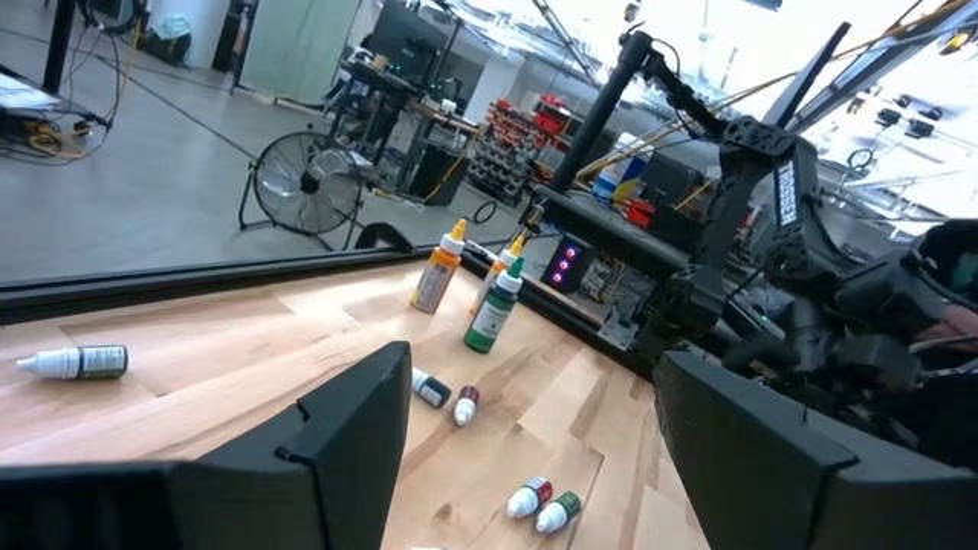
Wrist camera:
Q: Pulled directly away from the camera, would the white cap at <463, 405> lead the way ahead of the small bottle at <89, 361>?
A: Yes.
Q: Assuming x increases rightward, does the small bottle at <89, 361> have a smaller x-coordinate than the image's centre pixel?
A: Yes.
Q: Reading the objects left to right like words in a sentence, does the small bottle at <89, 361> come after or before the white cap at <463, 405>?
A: Before.
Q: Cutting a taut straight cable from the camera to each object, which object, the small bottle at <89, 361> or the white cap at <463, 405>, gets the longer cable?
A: The white cap.
